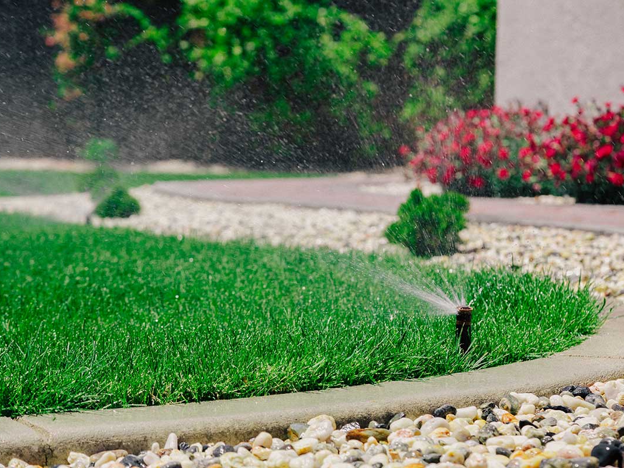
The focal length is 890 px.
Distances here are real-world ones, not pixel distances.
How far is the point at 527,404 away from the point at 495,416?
13cm

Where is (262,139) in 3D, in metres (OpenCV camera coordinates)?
(-1.04, -1.98, 18.63)

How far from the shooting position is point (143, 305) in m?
3.83

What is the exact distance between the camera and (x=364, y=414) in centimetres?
239

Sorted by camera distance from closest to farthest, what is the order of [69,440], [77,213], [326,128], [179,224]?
[69,440]
[179,224]
[77,213]
[326,128]

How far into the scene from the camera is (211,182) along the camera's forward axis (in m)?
12.4

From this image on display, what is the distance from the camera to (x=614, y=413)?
2497 millimetres

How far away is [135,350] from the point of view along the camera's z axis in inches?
111

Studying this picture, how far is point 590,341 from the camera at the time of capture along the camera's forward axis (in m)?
3.16

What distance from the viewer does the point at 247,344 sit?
2.87 m

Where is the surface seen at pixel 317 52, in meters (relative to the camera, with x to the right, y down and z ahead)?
(0.11, -3.44, 16.89)

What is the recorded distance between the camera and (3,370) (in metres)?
2.54

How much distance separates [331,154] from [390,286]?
1487 centimetres

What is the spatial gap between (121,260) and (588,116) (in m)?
6.26

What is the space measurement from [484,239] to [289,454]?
4.43 metres

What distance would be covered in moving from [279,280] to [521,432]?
2.19 meters

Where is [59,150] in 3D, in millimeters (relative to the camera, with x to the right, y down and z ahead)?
(-5363, -1782, 18949)

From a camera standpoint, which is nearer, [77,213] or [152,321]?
[152,321]

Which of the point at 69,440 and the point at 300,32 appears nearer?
the point at 69,440

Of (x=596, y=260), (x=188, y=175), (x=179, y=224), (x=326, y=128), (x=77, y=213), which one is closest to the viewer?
(x=596, y=260)

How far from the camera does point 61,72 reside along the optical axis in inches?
724

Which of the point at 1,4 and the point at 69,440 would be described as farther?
the point at 1,4

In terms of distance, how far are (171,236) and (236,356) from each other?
13.0ft
